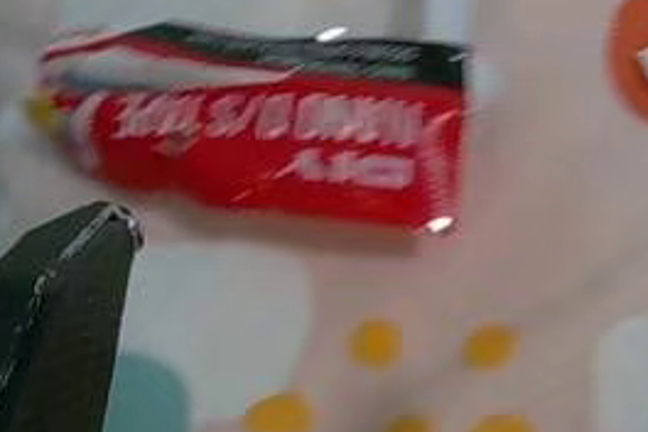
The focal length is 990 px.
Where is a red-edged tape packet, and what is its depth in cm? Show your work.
Position in the image: (295, 126)
Endpoints: (238, 207), (257, 37)
Size in the image = √((257 − 238)² + (207 − 37)²) = 171 px
Real size ≈ 4.3 cm
Depth = focal length × real size ÷ size in the image = 990 × 4.3 ÷ 171 = 24.9 cm
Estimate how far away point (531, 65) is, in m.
0.251
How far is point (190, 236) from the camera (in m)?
0.263
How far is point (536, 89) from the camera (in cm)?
24.8
